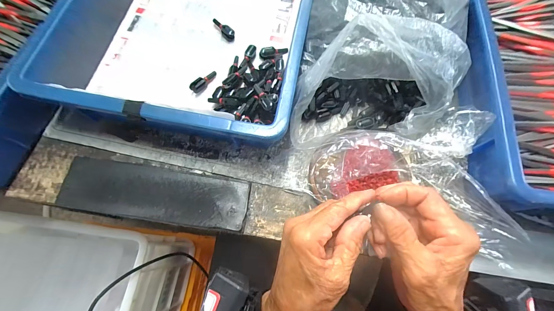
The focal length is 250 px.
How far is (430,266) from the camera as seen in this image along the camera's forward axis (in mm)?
180

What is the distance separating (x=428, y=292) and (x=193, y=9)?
1.462ft

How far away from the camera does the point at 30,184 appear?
0.959 feet

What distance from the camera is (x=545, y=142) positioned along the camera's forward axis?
0.862 feet

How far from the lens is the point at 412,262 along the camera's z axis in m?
0.184

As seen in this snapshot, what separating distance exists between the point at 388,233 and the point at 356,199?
0.036 m

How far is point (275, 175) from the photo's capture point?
0.303 meters

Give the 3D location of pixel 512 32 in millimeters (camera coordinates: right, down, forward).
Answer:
(289, -152, 303)

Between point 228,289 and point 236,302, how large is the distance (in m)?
0.011

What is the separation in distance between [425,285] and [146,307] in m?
0.446

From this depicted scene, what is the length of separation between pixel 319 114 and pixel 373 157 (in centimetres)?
9.1

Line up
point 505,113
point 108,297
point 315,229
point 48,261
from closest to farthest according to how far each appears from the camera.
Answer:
point 315,229
point 505,113
point 48,261
point 108,297

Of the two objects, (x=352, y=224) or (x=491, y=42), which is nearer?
(x=352, y=224)

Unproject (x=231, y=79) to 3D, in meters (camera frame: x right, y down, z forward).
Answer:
(-0.060, -0.099, 0.322)

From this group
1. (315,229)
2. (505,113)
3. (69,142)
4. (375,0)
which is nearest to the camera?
(315,229)

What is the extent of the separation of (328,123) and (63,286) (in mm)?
512

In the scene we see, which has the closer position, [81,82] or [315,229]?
[315,229]

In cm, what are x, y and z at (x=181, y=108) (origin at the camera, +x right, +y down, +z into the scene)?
(-9.7, -4.7, 25.0)

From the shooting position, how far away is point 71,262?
42.5 centimetres

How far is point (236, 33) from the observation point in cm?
36.5

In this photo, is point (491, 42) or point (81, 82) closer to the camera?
point (491, 42)

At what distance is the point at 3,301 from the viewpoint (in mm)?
361

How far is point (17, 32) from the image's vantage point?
0.924ft
